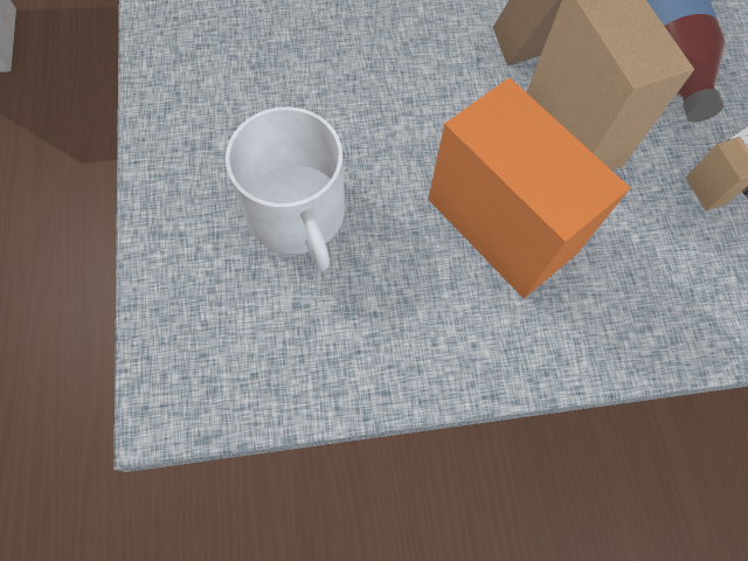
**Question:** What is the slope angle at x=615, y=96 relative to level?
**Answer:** About 90°.

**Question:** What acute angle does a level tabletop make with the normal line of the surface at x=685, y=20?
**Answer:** About 69°.

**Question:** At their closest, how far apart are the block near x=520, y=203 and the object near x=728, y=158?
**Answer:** About 5 inches.

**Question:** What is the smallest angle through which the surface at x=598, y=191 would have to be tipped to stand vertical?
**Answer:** About 90°.

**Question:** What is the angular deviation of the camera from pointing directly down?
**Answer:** About 21°.

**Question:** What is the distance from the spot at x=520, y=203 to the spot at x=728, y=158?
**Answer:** About 8 inches.

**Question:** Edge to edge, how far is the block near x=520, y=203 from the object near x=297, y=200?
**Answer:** About 3 inches.

